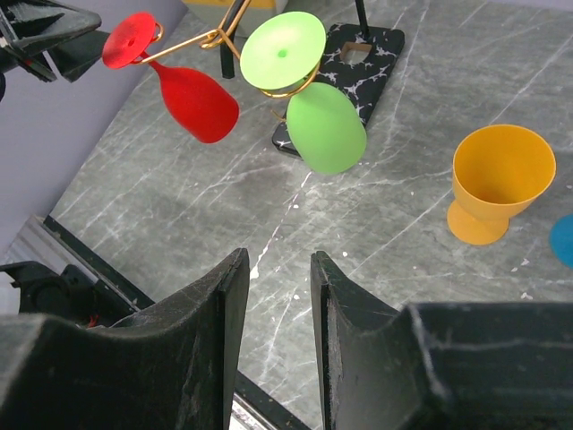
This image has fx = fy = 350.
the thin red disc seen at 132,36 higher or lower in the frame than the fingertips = higher
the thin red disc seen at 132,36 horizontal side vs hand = left
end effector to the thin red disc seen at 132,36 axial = 313 mm
